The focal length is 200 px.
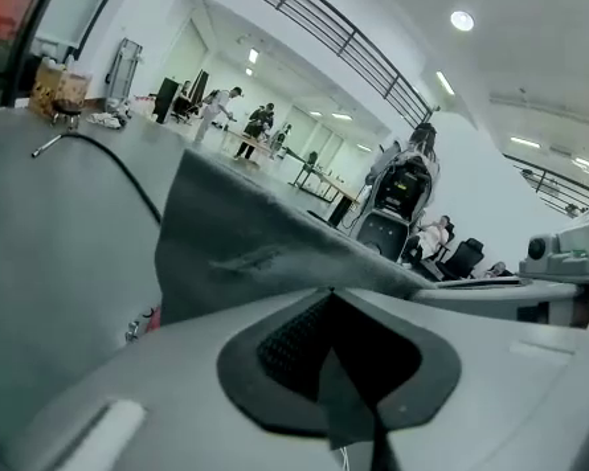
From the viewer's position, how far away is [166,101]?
3476 mm

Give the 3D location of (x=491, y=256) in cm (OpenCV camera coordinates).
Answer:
(335.9, 54.6, 253.0)

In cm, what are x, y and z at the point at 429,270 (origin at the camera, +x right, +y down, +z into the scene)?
(265.3, 81.4, 350.5)

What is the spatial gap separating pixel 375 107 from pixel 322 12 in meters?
2.432

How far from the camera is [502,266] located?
7.130 feet

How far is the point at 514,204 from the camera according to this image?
7.412ft

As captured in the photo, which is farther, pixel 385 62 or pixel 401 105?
pixel 401 105

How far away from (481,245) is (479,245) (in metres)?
0.024

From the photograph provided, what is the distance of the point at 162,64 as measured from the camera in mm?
3007

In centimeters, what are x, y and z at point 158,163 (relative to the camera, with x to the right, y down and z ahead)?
(-153.8, -72.2, 196.1)

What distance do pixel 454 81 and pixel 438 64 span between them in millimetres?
858

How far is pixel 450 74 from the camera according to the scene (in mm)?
3454

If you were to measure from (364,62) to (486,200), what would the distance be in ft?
12.930

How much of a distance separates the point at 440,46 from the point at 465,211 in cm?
455.9

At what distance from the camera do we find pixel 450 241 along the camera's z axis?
3158mm

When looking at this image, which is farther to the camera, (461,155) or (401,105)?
(401,105)

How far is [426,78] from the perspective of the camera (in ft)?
12.730

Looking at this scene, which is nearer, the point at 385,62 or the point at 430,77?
the point at 385,62

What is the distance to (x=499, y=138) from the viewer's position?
16.465 feet

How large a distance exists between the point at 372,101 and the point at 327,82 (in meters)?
1.154

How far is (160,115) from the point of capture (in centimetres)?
355.1
